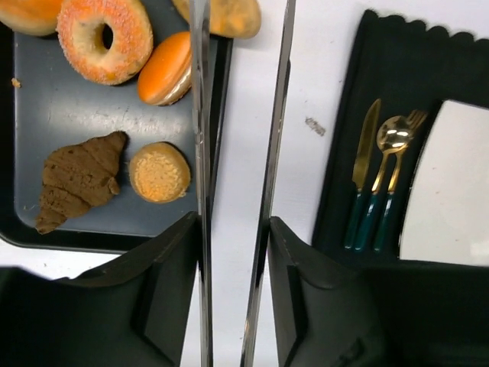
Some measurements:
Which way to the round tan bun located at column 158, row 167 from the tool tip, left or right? left
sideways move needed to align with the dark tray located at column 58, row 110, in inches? left 7.9in
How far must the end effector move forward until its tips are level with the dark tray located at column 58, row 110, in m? 0.189m
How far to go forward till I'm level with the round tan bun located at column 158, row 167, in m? 0.134m
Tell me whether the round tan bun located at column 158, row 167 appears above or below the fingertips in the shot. above
